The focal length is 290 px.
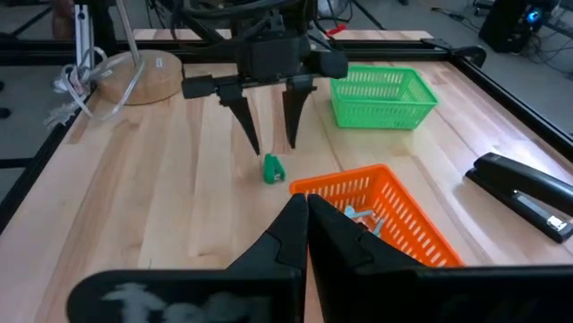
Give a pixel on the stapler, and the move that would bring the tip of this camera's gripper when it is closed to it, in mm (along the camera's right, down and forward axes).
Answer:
[525,194], offset (286, 22, 243)

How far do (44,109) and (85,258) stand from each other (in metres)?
2.00

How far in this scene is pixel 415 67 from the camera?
2.034 feet

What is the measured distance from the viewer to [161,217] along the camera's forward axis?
0.32 meters

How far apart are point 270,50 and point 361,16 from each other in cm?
350.6

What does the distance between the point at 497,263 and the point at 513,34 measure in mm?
3452

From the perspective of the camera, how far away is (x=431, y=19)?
3446 mm

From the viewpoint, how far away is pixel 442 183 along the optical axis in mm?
378

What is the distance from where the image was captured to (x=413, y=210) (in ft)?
0.91

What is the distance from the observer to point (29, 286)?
10.13 inches

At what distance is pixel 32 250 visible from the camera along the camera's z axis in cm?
28.1

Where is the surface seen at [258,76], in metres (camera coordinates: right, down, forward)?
(-0.025, -0.082, 0.284)

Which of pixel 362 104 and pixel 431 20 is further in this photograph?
pixel 431 20

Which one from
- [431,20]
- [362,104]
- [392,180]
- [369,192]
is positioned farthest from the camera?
[431,20]

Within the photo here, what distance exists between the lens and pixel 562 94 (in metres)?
2.30

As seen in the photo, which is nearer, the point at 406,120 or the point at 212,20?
the point at 212,20

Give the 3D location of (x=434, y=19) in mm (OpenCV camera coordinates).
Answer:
(1809, -1699, 3454)

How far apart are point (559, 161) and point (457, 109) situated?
16.0cm
